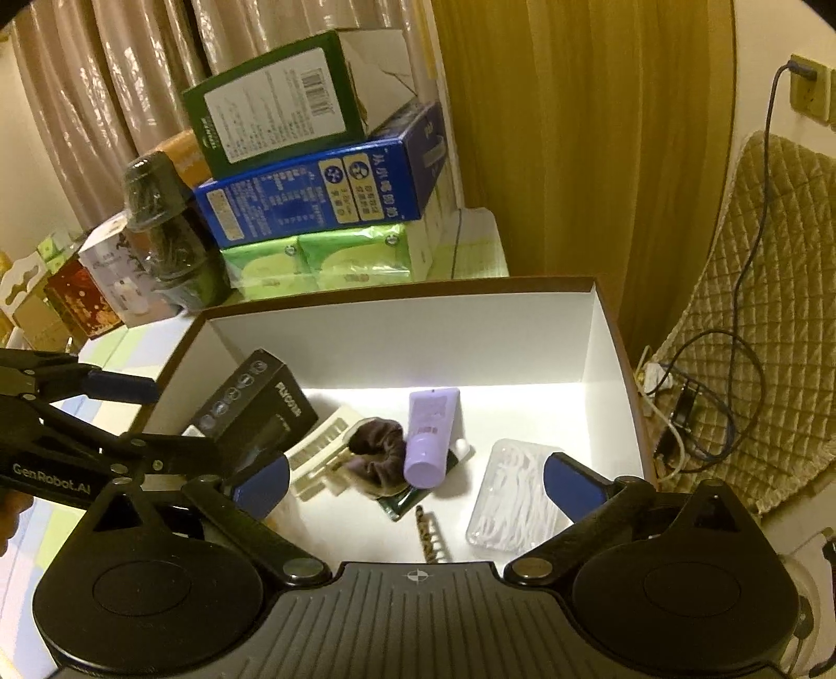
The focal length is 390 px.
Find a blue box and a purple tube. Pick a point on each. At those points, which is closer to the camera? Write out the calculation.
Blue box: pixel (381, 180), depth ~ 35.2 cm
Purple tube: pixel (431, 409), depth ~ 31.2 cm
Depths: 31.2 < 35.2
Closer to the camera: purple tube
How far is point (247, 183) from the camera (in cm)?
37.4
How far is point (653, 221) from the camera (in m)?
0.567
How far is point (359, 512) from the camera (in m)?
0.286
